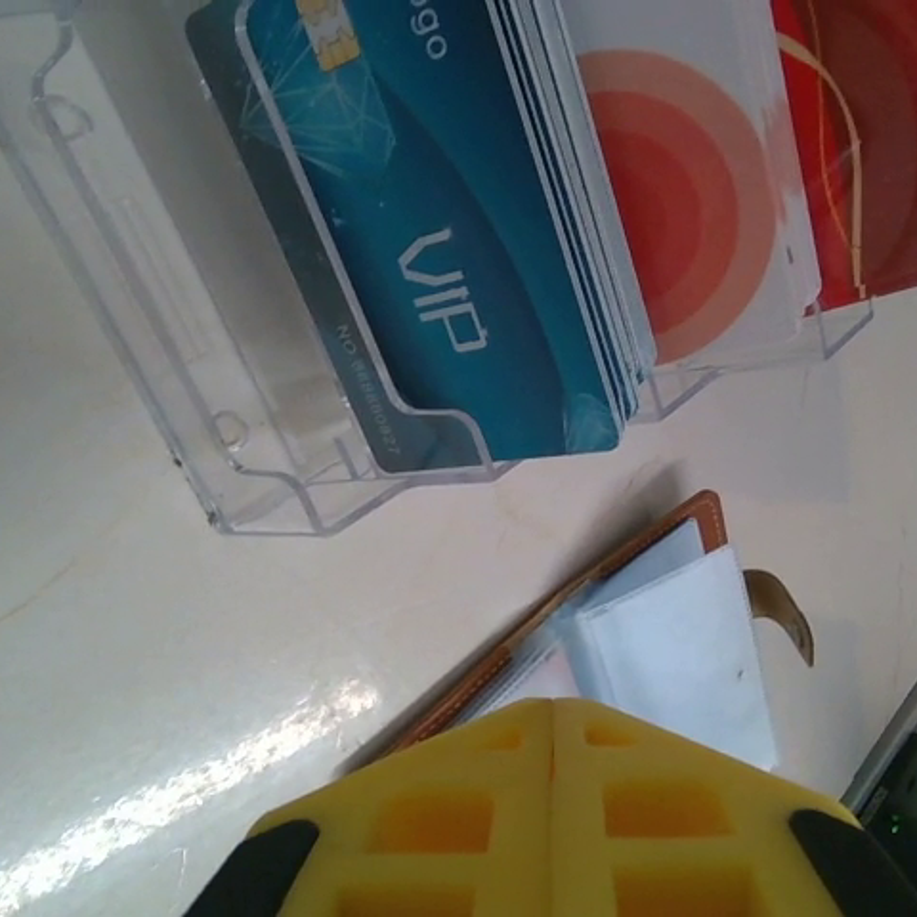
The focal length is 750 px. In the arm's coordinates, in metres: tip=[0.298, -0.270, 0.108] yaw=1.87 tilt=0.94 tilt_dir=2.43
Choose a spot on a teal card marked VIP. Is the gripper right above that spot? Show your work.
Teal card marked VIP: pixel (447, 251)
Where the gripper would land: (217, 628)
Gap right in the image ≈ 0.012 m
Gap up in the image ≈ 0.069 m
Image right, in the arm's axes = (cos(yaw), sin(yaw)) = (cos(1.87), sin(1.87)) = (-0.295, 0.956)
Image up, in the arm's axes = (-sin(yaw), cos(yaw)) = (-0.956, -0.295)
Move = gap right × image right + gap up × image up = 0.012 × (-0.295, 0.956) + 0.069 × (-0.956, -0.295) = (-0.070, -0.009) m
Goal = tip + move = (0.298, -0.270) + (-0.070, -0.009) = (0.228, -0.279) m
Length of the move = √((-0.070)² + (-0.009)²) = 0.071 m
Lined up (within 0.02 m)? 0.071 ≥ 0.02, so no
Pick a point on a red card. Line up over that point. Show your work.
Red card: pixel (885, 155)
Where the gripper would land: (217, 628)
Gap right in the image ≈ 0.070 m
Gap up in the image ≈ 0.088 m
Image right, in the arm's axes = (cos(yaw), sin(yaw)) = (cos(1.87), sin(1.87)) = (-0.295, 0.956)
Image up, in the arm's axes = (-sin(yaw), cos(yaw)) = (-0.956, -0.295)
Move = gap right × image right + gap up × image up = 0.070 × (-0.295, 0.956) + 0.088 × (-0.956, -0.295) = (-0.105, 0.041) m
Goal = tip + move = (0.298, -0.270) + (-0.105, 0.041) = (0.193, -0.229) m
Length of the move = √((-0.105)² + 0.041²) = 0.113 m
Already lined up (within 0.02 m)? 0.113 ≥ 0.02, so no
